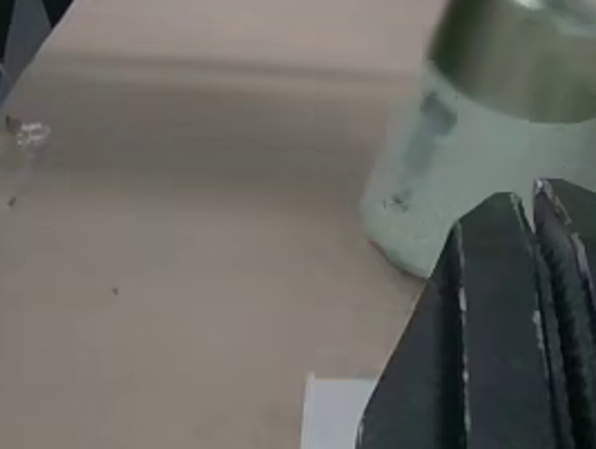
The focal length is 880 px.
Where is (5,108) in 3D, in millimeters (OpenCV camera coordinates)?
(-120, -49, 389)

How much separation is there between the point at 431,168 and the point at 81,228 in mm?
135

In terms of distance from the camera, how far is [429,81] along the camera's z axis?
0.27 metres

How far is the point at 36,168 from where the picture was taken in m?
0.36

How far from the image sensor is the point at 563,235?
7.7cm

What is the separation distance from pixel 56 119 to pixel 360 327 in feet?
0.55

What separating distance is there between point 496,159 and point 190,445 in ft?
0.40

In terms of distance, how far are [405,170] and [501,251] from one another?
0.691 feet

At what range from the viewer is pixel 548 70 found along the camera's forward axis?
23.9 centimetres

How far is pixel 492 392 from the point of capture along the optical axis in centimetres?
6.3

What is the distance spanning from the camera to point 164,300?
0.31m

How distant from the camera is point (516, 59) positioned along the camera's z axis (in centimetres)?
24.0

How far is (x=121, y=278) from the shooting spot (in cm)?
31.7

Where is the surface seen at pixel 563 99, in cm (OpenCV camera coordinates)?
(7.6, -3.6, 24.5)

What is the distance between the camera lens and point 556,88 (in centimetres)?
24.2

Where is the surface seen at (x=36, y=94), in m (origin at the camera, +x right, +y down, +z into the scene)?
(-0.110, -0.056, 0.397)
